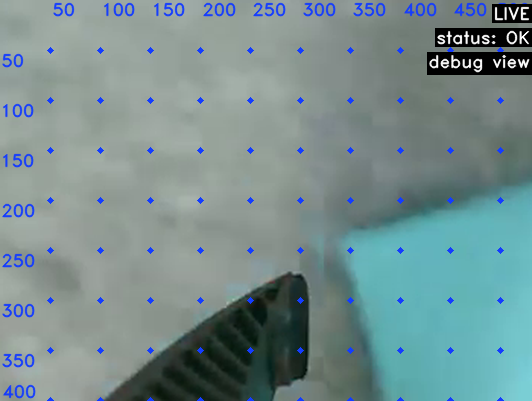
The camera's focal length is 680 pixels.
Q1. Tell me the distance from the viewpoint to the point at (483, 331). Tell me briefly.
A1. Roughly 166 millimetres from the viewpoint.

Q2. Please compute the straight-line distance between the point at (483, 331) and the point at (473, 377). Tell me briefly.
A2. approx 12 millimetres

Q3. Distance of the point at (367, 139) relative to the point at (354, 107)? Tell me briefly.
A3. My estimate is 9 millimetres.

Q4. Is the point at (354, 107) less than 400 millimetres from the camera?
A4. Yes

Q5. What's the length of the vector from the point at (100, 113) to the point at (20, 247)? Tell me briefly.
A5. Approximately 39 millimetres.

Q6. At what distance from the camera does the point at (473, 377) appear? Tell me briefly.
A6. Approximately 167 millimetres.

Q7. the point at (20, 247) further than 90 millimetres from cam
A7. Yes

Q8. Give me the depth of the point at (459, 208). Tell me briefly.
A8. It's roughly 169 millimetres from the lens.

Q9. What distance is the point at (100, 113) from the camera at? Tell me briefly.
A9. The depth is 174 millimetres.

